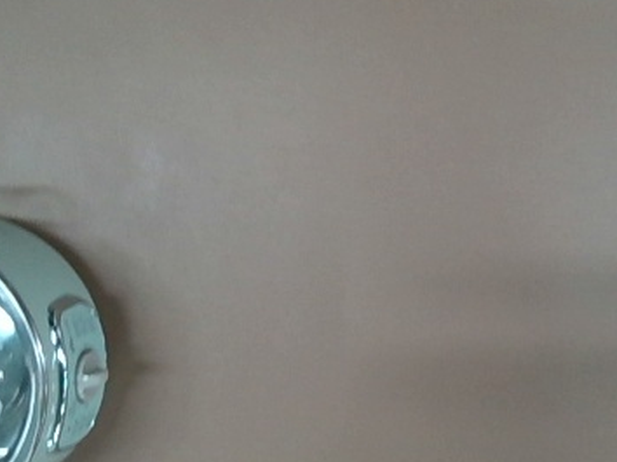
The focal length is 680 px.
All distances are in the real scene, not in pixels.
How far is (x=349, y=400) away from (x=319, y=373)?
3.7cm

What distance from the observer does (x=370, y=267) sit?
24.31 inches

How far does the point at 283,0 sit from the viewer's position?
0.621 meters

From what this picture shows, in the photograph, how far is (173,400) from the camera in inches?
24.72

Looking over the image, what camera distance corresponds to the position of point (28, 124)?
63.3 centimetres

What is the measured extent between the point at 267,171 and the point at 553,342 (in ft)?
1.010

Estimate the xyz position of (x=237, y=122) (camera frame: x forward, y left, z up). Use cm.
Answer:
(62.3, 6.3, 9.7)

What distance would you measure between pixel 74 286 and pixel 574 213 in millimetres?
446

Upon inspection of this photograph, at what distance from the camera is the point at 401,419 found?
616 mm

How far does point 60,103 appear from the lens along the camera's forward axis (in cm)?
63.2

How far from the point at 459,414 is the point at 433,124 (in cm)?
26.9

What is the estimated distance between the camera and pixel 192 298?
0.626 m

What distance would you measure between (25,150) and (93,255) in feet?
0.364

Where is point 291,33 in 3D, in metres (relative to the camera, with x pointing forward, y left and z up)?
(0.620, 0.014, 0.177)

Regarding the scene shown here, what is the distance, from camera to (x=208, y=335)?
626 millimetres

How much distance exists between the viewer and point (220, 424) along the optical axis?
2.052 ft

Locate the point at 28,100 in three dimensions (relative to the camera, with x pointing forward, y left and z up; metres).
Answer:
(0.633, 0.249, 0.116)

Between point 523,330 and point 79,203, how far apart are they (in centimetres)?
42.2
